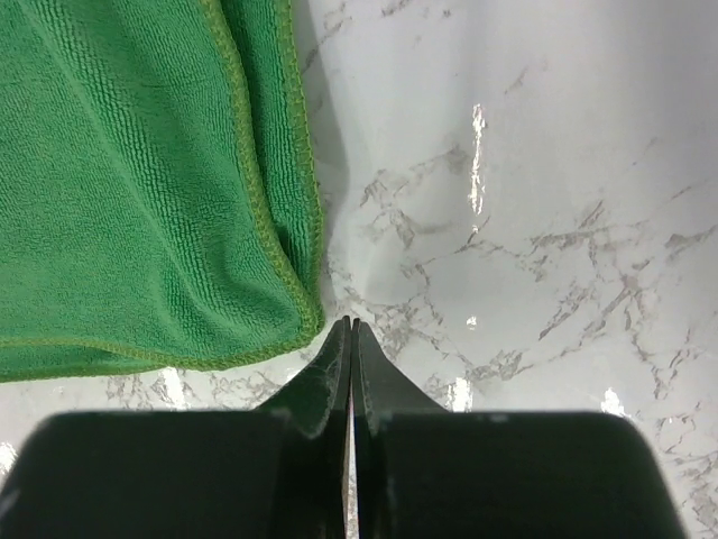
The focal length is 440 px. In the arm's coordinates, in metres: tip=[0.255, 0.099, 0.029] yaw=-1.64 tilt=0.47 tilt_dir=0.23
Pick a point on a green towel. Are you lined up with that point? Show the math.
Green towel: pixel (160, 212)
Spot straight below the gripper: (359, 303)
Error right in the picture ~ -0.063 m
Error up in the picture ~ 0.039 m
Picture right, in the arm's axes = (cos(yaw), sin(yaw)) = (cos(-1.64), sin(-1.64)) = (-0.069, -0.998)
Picture up, in the arm's axes = (-sin(yaw), cos(yaw)) = (0.998, -0.069)
Move = error right * picture right + error up * picture up = -0.063 * (-0.069, -0.998) + 0.039 * (0.998, -0.069) = (0.043, 0.060) m
New position = tip + move = (0.255, 0.099) + (0.043, 0.060) = (0.298, 0.159) m
Distance to move = sqrt(0.043**2 + 0.060**2) = 0.074 m
Lined up (within 0.02 m)? 0.074 >= 0.02, so no
